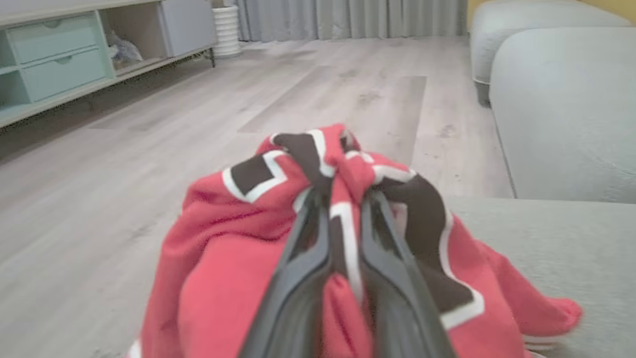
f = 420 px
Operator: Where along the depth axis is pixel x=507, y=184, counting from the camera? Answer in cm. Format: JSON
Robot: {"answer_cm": 115.1}
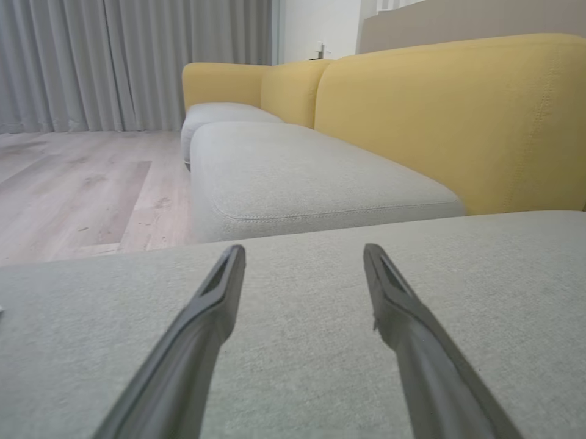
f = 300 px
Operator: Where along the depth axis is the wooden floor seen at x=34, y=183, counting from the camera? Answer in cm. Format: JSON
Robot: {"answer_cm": 158.5}
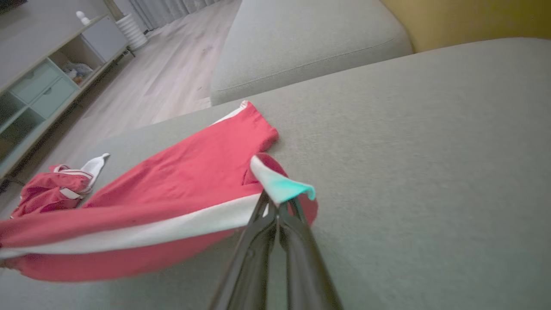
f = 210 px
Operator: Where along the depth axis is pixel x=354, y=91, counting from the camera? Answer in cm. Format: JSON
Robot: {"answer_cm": 34.2}
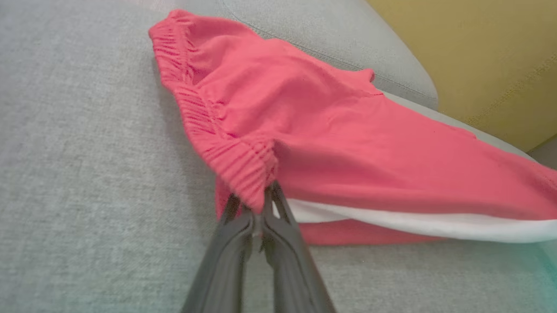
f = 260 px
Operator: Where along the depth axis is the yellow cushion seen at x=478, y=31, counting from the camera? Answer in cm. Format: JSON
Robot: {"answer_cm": 64.3}
